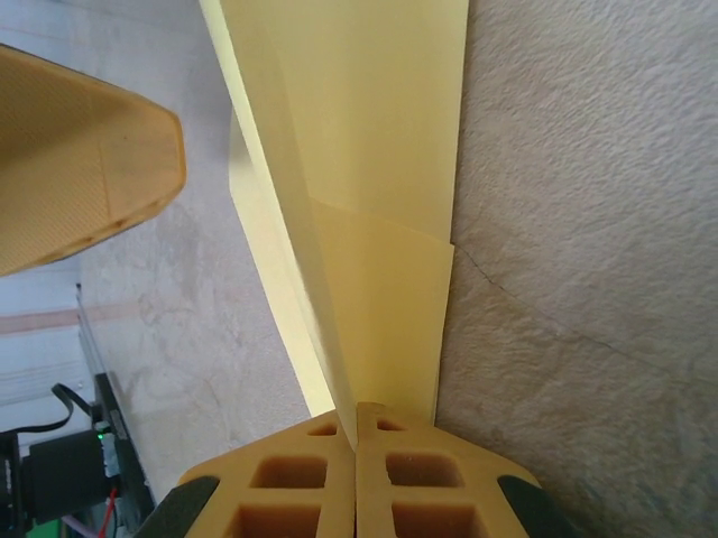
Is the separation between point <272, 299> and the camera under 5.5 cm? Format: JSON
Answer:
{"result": false}
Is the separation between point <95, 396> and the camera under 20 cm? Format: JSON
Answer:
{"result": false}
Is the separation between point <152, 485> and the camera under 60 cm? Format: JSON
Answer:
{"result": true}
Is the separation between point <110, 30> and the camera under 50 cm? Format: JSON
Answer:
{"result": true}
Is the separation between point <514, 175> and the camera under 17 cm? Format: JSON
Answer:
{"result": true}
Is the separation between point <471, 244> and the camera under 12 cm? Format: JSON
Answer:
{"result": true}
